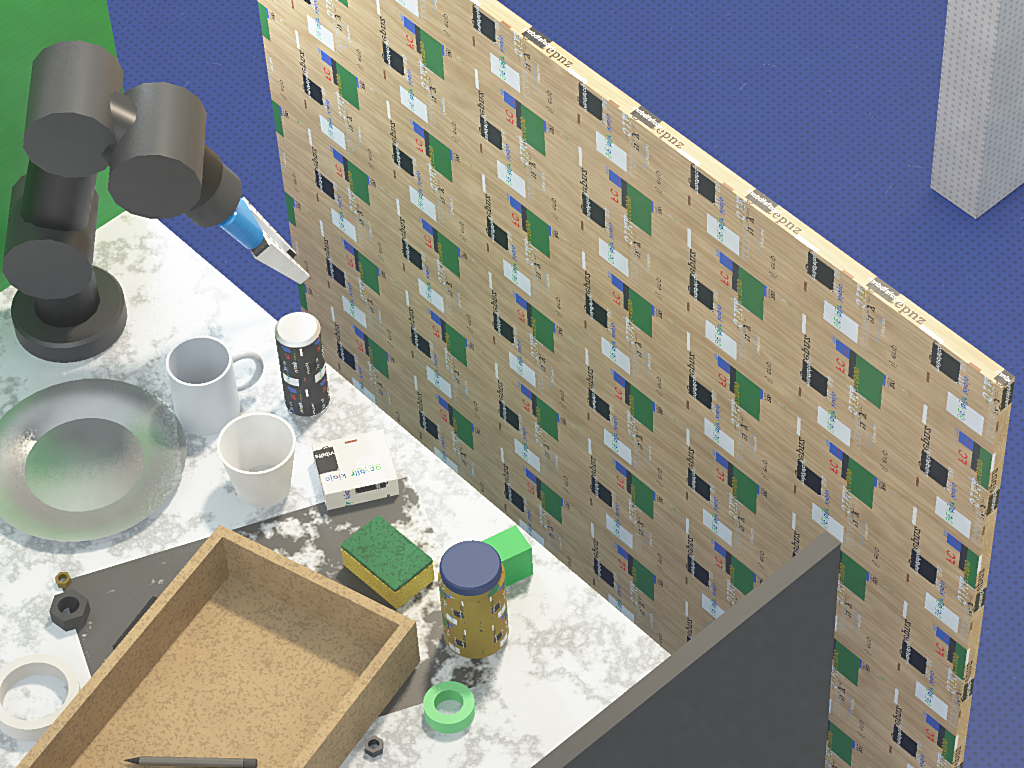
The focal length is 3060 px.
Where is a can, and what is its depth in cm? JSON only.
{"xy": [302, 364], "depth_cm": 349.9}
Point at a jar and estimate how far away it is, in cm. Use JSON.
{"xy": [473, 599], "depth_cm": 325.9}
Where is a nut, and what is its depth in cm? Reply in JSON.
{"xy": [68, 602], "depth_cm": 340.7}
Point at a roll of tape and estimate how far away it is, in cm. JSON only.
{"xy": [452, 720], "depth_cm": 327.4}
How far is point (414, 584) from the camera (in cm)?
338.9
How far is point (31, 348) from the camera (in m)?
3.640
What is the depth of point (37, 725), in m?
3.286
